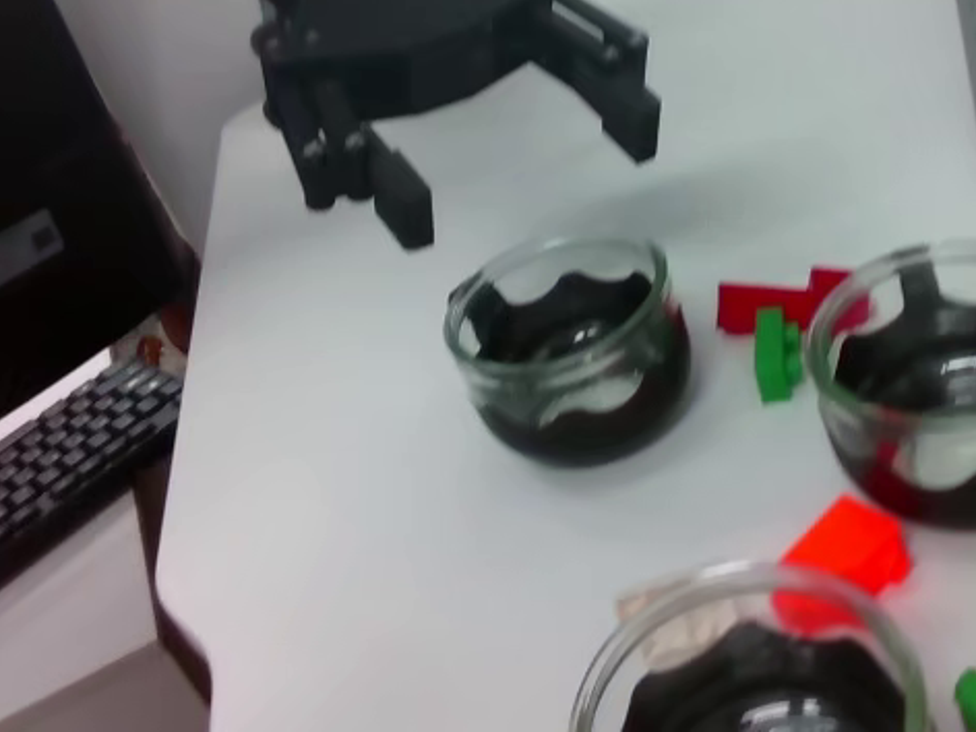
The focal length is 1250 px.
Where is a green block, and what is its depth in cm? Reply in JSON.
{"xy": [778, 364], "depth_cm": 39.6}
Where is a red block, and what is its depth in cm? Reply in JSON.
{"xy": [852, 544], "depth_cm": 32.6}
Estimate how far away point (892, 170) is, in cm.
49.8
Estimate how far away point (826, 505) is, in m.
0.37
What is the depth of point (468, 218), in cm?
56.4
